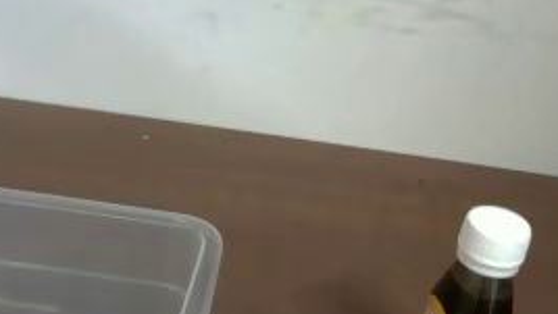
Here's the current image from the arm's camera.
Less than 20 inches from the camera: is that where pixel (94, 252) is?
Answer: Yes
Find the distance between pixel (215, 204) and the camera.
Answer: 51.2 centimeters
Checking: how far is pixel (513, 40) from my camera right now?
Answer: 59.8 centimeters
